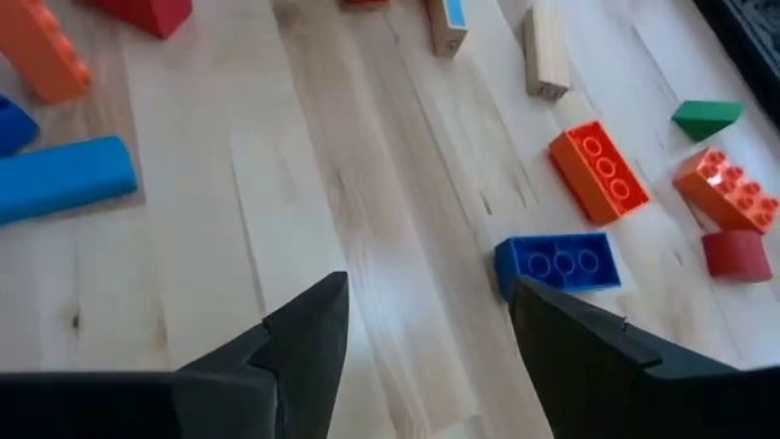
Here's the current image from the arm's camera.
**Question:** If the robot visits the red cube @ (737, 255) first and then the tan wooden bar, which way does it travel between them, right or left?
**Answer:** Left.

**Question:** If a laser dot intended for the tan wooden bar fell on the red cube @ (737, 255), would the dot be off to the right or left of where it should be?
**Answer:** Right.

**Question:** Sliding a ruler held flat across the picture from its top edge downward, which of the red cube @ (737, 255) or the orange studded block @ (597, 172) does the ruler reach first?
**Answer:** The orange studded block.

